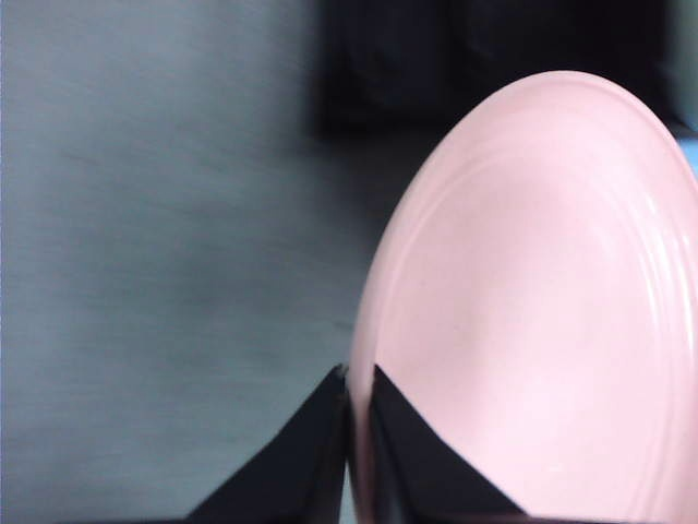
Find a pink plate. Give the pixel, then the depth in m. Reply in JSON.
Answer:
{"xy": [534, 307], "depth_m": 0.188}

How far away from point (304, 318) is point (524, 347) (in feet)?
0.42

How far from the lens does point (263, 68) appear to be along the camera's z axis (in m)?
0.29

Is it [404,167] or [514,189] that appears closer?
[514,189]

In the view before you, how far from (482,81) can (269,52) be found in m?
0.13

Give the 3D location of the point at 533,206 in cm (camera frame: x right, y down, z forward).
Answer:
(6.7, -2.1, 18.9)

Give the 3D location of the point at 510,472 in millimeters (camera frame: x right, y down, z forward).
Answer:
(54, 74, 176)

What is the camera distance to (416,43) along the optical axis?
29.8 centimetres

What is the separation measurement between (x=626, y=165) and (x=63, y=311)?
282 mm

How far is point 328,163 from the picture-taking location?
0.29m

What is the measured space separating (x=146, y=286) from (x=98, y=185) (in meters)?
0.06

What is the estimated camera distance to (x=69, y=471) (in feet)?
0.82

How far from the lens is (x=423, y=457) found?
0.265 ft

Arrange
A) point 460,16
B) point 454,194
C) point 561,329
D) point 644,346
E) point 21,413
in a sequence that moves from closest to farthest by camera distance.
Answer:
point 454,194 → point 561,329 → point 644,346 → point 21,413 → point 460,16

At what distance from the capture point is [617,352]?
0.686 ft

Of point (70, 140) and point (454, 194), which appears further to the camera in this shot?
point (70, 140)

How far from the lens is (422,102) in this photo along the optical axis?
292 millimetres

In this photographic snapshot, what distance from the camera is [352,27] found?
0.30m
